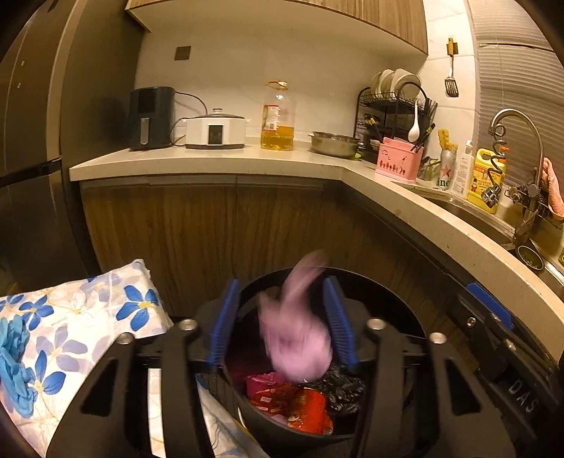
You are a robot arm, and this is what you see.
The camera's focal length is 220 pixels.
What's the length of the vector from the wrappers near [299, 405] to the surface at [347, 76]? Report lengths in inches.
In the real scene, the wrappers near [299, 405] and the surface at [347, 76] are separated by 57 in, point to point.
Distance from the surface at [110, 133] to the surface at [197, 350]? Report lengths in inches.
Measured in 3D, the distance from the surface at [197, 350] to the surface at [110, 133] is 44 in.
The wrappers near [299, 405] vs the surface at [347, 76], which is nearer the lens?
Weighing the wrappers near [299, 405] against the surface at [347, 76] for camera distance, the nearer is the wrappers near [299, 405].
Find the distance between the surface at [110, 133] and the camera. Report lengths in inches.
The depth at the surface at [110, 133] is 28 in.
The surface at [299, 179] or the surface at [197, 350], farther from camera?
In terms of distance to the camera, between the surface at [299, 179] and the surface at [197, 350] the larger belongs to the surface at [299, 179].
